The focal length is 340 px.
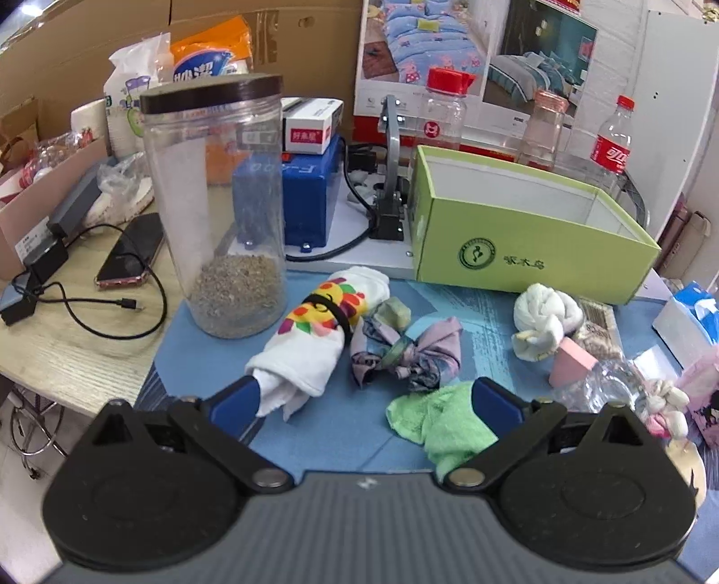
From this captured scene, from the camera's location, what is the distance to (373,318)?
25.2 centimetres

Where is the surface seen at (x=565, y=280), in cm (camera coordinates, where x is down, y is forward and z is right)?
(-1.9, 30.2, 20.0)

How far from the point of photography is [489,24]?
1.194 ft

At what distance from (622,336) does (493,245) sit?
20.7 cm

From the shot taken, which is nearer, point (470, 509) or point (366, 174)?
point (470, 509)

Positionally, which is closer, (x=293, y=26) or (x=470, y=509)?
(x=470, y=509)

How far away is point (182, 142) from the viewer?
14.9 centimetres

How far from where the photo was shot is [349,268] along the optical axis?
331 millimetres

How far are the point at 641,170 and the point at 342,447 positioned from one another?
0.65 metres

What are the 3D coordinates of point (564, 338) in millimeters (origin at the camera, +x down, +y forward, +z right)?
(33, 242, 160)

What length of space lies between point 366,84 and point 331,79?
5.6 centimetres

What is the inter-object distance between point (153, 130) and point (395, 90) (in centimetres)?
41.2

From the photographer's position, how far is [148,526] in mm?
37

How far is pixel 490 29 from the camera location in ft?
1.21

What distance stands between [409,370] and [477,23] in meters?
0.51

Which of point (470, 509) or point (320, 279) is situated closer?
point (470, 509)

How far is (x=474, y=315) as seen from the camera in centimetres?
31.0

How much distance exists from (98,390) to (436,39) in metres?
0.60

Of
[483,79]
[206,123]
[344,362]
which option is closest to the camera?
[206,123]

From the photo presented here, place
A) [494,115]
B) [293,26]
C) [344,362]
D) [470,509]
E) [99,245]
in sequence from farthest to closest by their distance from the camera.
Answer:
[494,115] > [293,26] > [99,245] > [344,362] > [470,509]

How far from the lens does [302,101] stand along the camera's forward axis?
14.92 inches

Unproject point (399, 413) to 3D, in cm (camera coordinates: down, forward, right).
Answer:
(8.0, 22.4, 2.1)

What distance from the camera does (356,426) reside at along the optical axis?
0.22m
